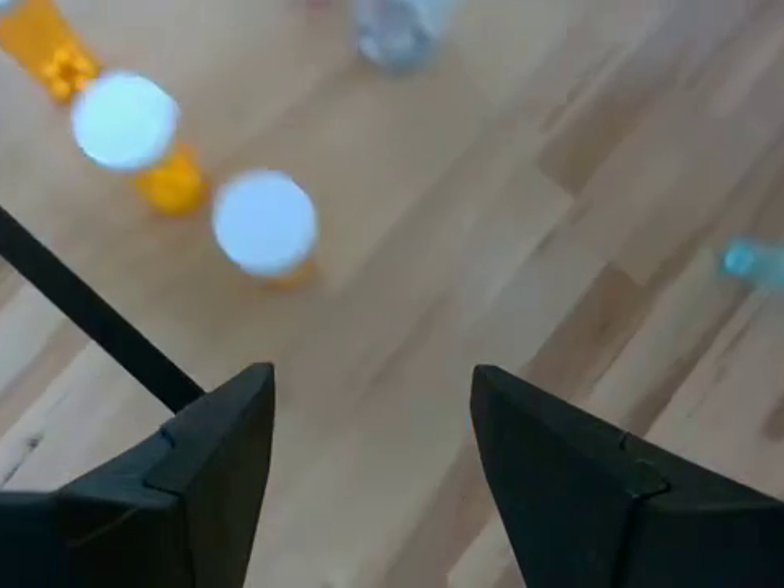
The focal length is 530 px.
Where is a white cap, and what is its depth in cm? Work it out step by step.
Position in the image: (126, 111)
Edges: (89, 85), (160, 157)
Size in pixels = sqrt((160 - 89)^2 + (157 - 85)^2) = 101 px
True size ≈ 2.7 cm
Depth = focal length * true size / size in pixels = 530 * 2.7 / 101 = 14.2 cm
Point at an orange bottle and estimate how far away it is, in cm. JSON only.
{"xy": [64, 56], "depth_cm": 18.5}
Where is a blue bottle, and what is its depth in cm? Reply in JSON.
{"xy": [776, 268], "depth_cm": 34.2}
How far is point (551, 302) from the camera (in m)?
0.351
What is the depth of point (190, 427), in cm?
7.5
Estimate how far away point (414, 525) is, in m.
0.333
